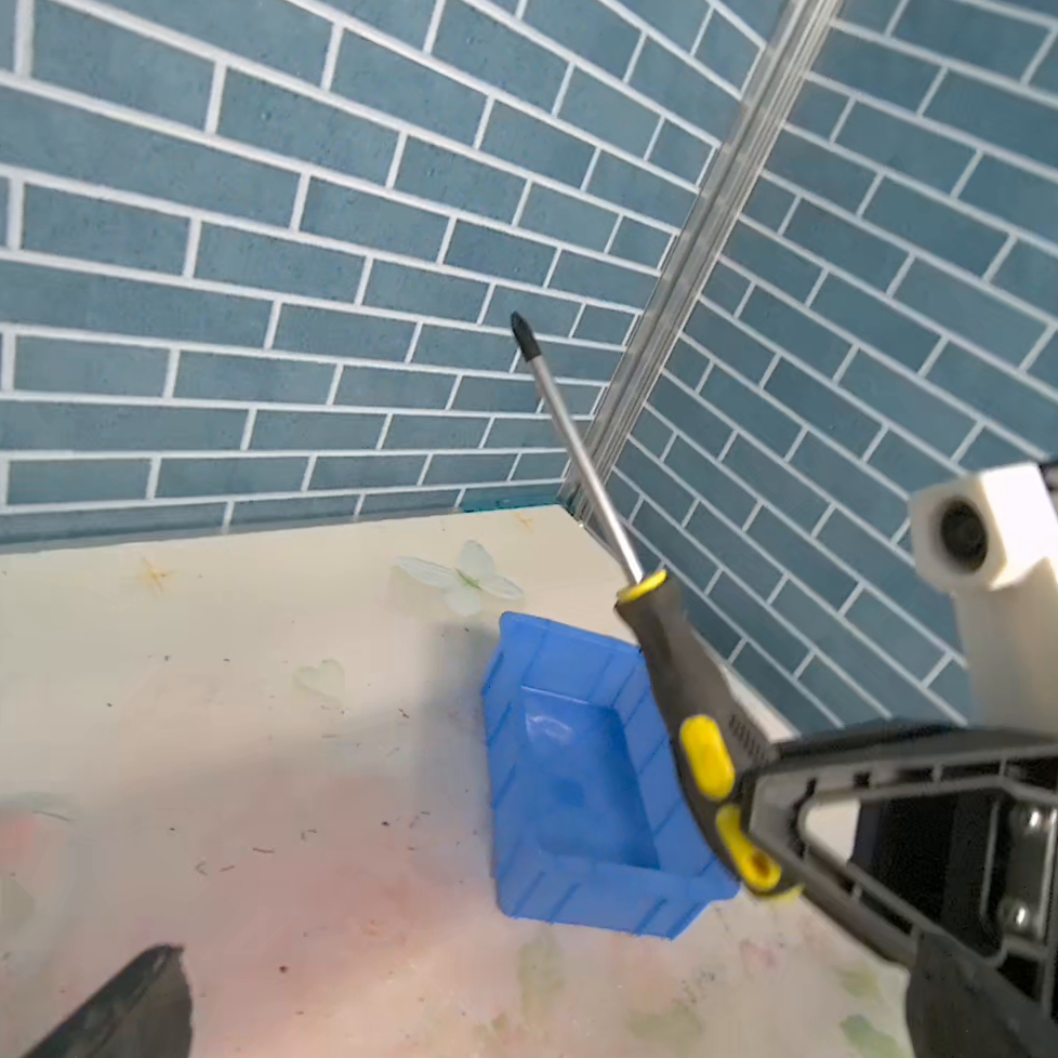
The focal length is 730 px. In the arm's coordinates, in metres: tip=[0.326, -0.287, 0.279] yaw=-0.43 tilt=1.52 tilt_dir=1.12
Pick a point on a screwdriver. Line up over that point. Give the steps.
Screwdriver: at (716, 745)
Spot straight below the gripper: below the image
Gap right in the image: about 0.050 m
Gap up in the image: about 0.066 m
Image right, in the arm's axes = (cos(yaw), sin(yaw)) = (cos(-0.43), sin(-0.43)) = (0.909, -0.417)
Image up, in the arm's axes = (-sin(yaw), cos(yaw)) = (0.417, 0.909)
Move = gap right * image right + gap up * image up = 0.050 * (0.909, -0.417) + 0.066 * (0.417, 0.909) = (0.073, 0.039) m
Target = tip + move = (0.326, -0.287) + (0.073, 0.039) = (0.399, -0.248) m
Length of the move = sqrt(0.073^2 + 0.039^2) = 0.083 m
Lined up before the move (within 0.02 m)? 0.083 >= 0.02, so no
